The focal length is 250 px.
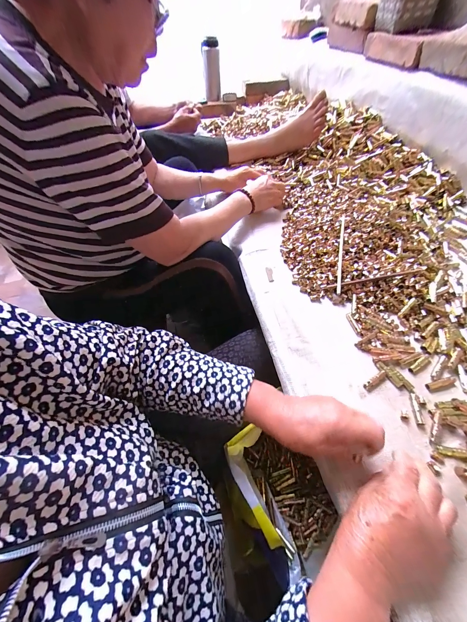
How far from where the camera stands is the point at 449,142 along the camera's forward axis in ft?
2.134

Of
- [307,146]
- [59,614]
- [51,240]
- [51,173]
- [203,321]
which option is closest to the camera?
[59,614]

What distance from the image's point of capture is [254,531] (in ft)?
1.571

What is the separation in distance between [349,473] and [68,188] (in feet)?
1.827

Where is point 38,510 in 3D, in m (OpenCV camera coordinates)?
(-0.133, 0.137, 0.170)

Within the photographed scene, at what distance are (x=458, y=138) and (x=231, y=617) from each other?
103.9cm

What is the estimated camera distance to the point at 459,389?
1.140 feet

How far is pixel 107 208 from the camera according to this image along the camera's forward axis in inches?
16.34

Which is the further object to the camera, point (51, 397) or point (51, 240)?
point (51, 240)

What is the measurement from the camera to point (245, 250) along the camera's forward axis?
1.909 ft

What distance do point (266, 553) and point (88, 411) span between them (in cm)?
43.6

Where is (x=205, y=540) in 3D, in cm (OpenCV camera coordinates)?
(-3.1, 24.6, 26.7)

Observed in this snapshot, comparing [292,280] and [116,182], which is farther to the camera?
[292,280]

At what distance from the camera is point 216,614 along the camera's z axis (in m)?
0.250

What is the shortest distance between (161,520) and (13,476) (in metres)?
0.132

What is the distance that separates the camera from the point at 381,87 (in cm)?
87.3

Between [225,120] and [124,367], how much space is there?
1.473 meters

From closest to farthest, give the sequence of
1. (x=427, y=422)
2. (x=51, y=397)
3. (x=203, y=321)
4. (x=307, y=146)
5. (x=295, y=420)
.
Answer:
(x=51, y=397) < (x=295, y=420) < (x=427, y=422) < (x=203, y=321) < (x=307, y=146)

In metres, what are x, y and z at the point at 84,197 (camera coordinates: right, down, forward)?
(-0.239, -0.183, 0.400)

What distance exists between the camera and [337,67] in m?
1.077

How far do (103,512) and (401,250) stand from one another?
2.011ft

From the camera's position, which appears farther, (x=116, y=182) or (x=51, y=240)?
(x=51, y=240)

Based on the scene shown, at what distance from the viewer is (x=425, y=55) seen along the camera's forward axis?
67.7 centimetres
